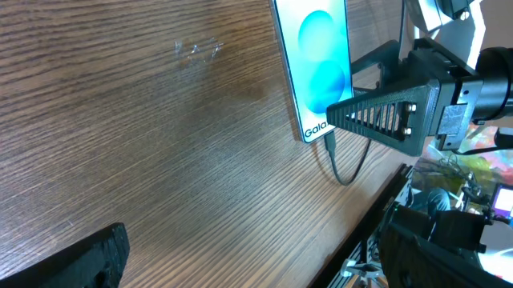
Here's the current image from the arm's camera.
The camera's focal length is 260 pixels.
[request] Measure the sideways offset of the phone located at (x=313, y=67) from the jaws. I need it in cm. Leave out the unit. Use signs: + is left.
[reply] -5.0
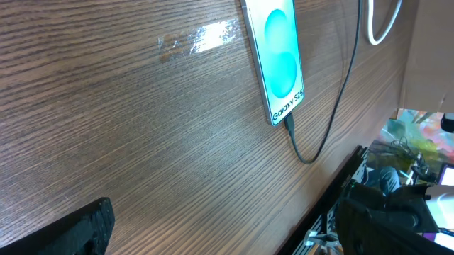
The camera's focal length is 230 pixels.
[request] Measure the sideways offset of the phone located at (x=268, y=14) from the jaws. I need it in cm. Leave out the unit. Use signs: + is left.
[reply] -4.0
